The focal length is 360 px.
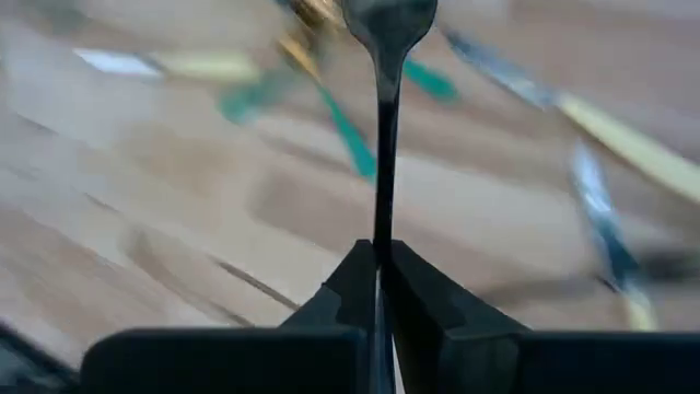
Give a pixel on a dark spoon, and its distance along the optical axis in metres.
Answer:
[385,65], 0.088 metres

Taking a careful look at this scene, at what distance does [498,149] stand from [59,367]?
42.3 centimetres

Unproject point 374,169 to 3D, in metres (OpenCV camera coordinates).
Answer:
(0.020, -0.021, 0.287)

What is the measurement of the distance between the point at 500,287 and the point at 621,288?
0.075 meters

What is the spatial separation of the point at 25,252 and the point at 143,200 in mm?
144

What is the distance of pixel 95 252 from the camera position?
1.095ft

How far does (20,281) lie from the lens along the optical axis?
1.143 feet

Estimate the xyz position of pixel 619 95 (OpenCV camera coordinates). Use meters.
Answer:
(0.193, -0.071, 0.251)

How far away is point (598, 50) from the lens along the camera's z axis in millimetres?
260

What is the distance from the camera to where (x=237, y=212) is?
30.6cm

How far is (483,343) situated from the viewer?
4.6 centimetres

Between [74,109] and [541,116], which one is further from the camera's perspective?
[74,109]

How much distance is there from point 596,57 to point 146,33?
0.413 m

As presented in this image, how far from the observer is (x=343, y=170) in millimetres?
290

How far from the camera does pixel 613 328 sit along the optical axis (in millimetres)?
229

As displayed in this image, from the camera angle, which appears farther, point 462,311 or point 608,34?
point 608,34

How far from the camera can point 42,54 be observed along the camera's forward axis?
1.304 ft

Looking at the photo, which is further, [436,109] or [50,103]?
[50,103]
